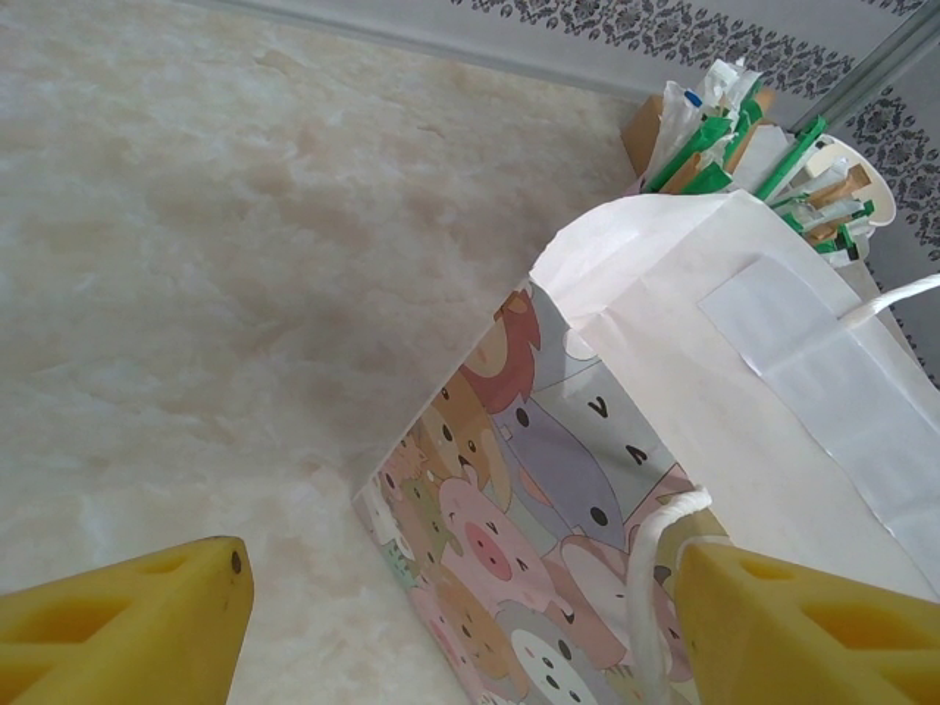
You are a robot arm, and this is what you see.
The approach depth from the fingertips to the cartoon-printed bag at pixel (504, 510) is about 4 inches.
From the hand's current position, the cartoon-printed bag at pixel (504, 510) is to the right.
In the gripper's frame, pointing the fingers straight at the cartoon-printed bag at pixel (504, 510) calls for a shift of 1 inch to the right and 3 inches down.
